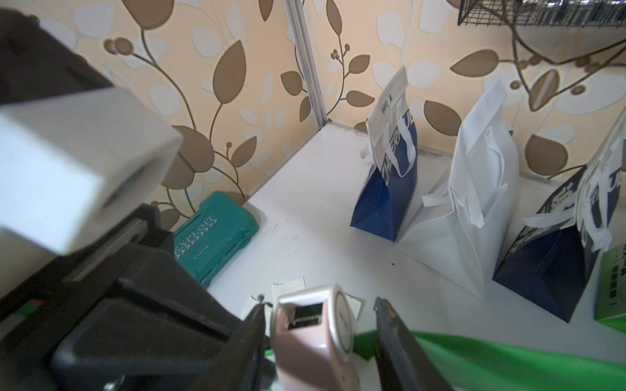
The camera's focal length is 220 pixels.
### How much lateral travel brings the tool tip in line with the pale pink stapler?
0.002m left.

